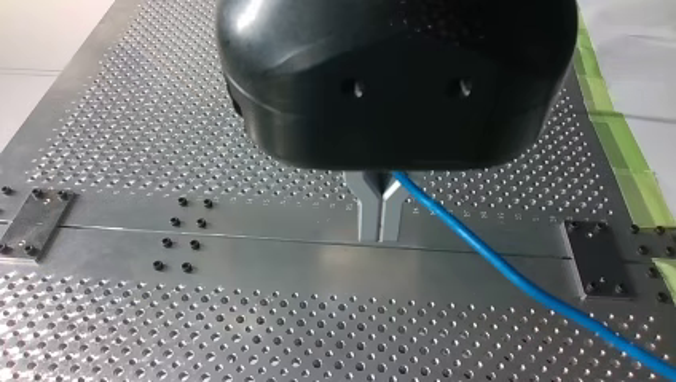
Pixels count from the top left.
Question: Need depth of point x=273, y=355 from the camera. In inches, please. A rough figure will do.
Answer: about 18 inches

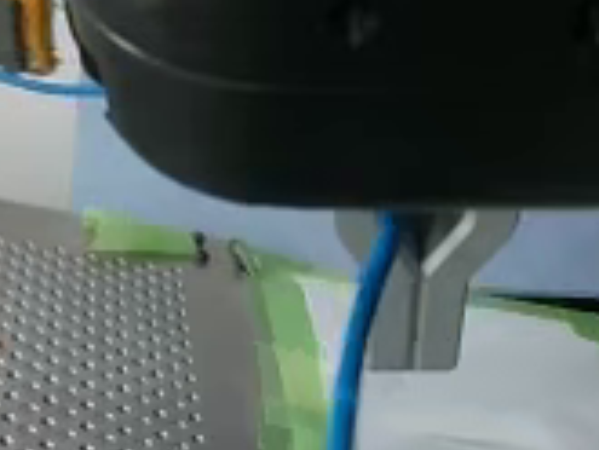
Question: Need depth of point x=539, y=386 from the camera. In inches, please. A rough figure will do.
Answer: about 31 inches

